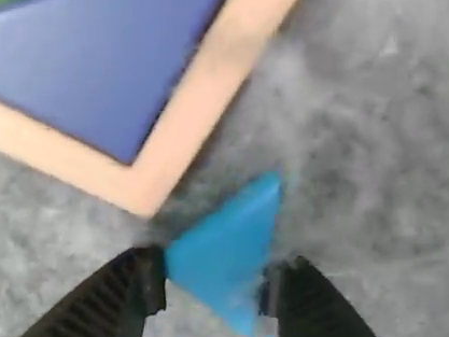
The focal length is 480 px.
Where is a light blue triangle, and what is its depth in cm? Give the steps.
Pixel: (222, 256)
Endpoints: (177, 238), (267, 255)
Size in the image = sqrt((267 - 177)^2 + (255 - 238)^2) = 92 px
Real size ≈ 2.2 cm
Depth = focal length * real size / size in the image = 480 * 2.2 / 92 = 11.5 cm
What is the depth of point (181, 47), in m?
0.09
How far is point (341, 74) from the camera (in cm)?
10.0
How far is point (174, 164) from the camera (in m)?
0.10
